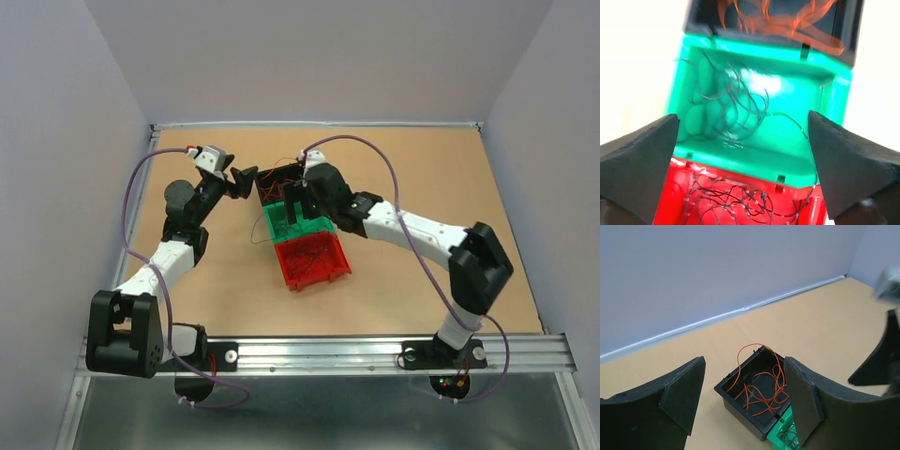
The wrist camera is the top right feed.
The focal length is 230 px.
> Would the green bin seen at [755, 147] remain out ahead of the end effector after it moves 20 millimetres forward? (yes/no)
yes
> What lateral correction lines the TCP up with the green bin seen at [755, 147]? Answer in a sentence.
In the left-right direction, the green bin seen at [755, 147] is displaced from the claw by 1.2 centimetres right.
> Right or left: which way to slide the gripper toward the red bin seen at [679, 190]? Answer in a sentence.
The red bin seen at [679, 190] is positioned to the gripper's left.
